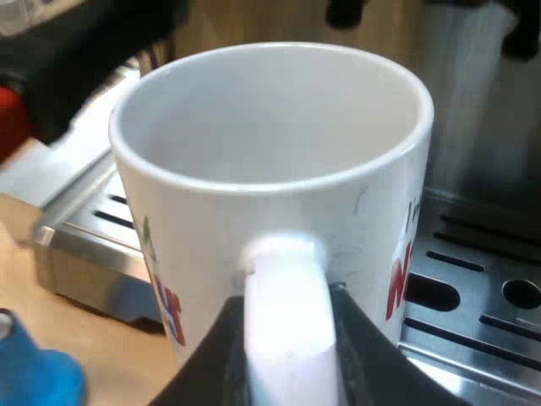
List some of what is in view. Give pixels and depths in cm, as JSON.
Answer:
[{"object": "drip tray", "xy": [473, 279], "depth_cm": 26.6}, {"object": "mug", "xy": [270, 169], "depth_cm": 18.0}]

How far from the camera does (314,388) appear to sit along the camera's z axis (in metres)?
0.087

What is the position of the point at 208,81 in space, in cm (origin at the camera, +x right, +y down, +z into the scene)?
(-2.2, -4.0, 15.9)

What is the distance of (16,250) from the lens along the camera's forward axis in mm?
365

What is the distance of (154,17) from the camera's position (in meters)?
0.188

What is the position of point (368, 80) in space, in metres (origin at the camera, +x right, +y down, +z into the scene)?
(0.027, -0.039, 0.154)

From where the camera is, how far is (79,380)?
0.914 ft

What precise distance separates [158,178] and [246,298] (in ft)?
0.111

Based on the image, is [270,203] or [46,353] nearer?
[270,203]

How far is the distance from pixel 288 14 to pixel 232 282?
7.51 inches

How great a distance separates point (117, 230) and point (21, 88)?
16.6 centimetres

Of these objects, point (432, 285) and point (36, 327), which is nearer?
point (432, 285)

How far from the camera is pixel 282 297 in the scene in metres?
0.096

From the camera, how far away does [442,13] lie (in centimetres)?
23.7

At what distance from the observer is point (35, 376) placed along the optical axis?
0.849ft

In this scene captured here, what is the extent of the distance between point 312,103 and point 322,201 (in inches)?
2.62

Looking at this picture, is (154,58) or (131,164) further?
(154,58)

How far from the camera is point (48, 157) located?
1.178 feet
